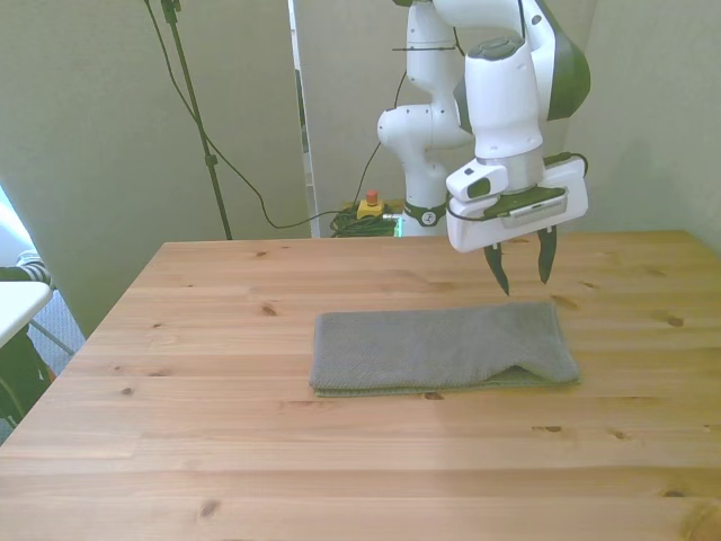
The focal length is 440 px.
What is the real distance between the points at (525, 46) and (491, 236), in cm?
24.0
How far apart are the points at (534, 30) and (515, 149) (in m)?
0.219
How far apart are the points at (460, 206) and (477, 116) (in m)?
0.116
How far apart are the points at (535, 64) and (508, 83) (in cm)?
11.1
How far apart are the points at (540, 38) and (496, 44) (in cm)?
14.0
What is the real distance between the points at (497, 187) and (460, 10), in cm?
33.1
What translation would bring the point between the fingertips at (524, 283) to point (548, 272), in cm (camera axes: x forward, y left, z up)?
-1.7, -3.0, 1.8
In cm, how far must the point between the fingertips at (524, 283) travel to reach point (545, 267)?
4.1
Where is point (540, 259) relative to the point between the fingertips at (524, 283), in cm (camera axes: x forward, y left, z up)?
-1.8, -1.7, 3.7
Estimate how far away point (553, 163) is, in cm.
60.9
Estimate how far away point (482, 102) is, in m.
0.540
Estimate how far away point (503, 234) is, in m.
0.631
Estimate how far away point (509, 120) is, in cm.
53.7
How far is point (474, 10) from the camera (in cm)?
69.9
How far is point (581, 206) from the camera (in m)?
0.628
